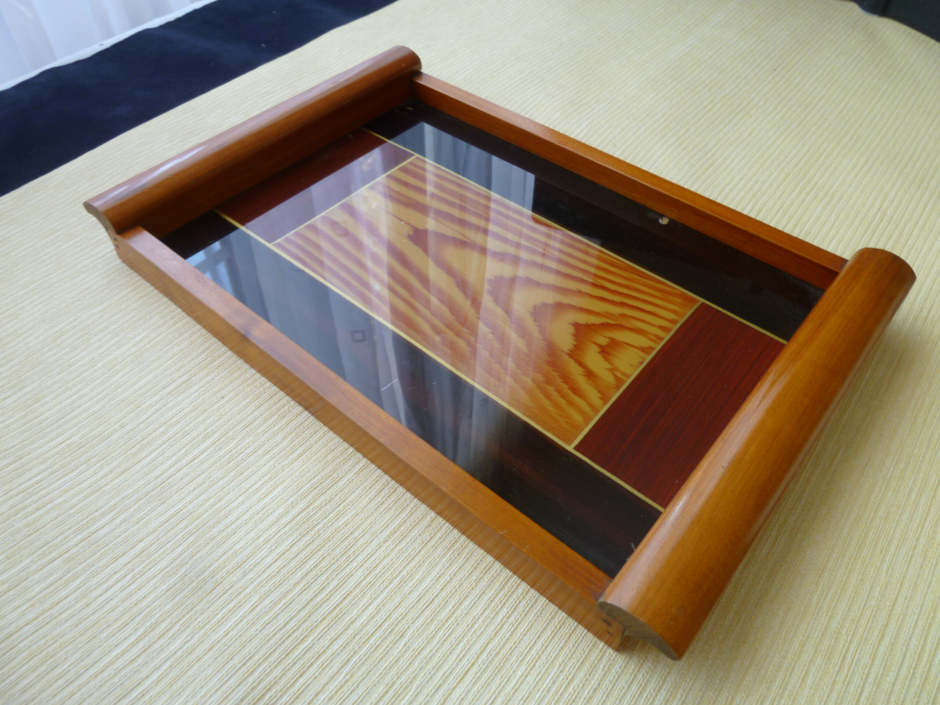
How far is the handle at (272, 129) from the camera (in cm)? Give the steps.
Endpoints: (105, 227), (420, 68)
Actual size ~ 26.9 cm
Apparent size = sqrt((420 - 105)**2 + (227 - 68)**2) = 353 px
Focal length ~ 680 px
Depth = focal length * actual size / apparent size = 680 * 26.9 / 353 = 51.8 cm
